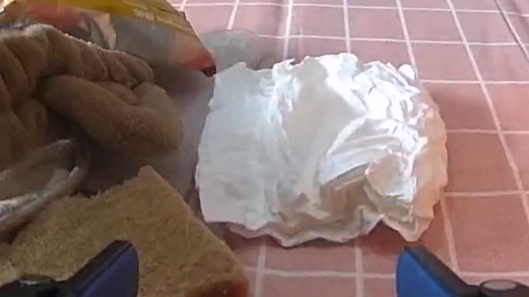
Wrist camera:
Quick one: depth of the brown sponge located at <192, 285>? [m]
Its depth is about 0.187 m.
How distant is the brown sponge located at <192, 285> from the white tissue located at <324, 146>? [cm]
Approximately 8.5 cm.
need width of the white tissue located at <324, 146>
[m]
Approximately 0.106 m.
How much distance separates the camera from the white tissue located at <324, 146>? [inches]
That's 9.5 in.
